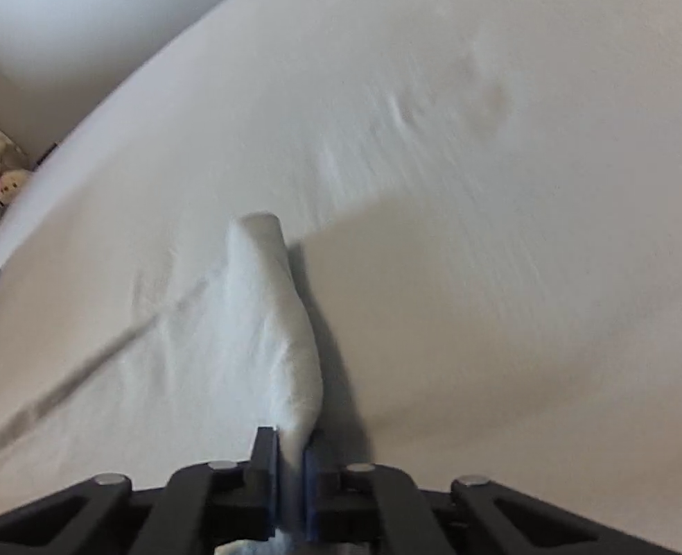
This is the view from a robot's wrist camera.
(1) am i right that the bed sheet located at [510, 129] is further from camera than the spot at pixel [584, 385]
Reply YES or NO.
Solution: YES
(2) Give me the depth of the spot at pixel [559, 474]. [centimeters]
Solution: It's 13.2 cm away.
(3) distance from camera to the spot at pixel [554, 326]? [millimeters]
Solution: Depth: 162 mm.
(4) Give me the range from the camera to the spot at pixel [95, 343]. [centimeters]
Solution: Looks like 33.6 cm.
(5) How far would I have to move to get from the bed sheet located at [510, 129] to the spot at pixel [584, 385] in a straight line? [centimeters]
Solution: Somewhere around 13.7 cm.
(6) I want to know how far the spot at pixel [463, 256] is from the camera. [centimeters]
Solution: It's 20.2 cm away.
